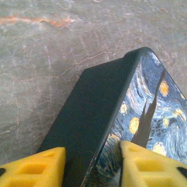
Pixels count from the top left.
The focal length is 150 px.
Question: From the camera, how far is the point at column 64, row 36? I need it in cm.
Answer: 15.7 cm.

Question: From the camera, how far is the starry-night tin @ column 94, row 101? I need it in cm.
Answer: 11.2 cm.

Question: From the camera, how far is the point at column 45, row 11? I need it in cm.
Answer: 14.6 cm.

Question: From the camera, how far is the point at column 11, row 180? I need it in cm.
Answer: 5.5 cm.

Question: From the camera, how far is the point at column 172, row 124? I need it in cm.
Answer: 13.1 cm.

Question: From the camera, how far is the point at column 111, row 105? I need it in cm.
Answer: 9.6 cm.

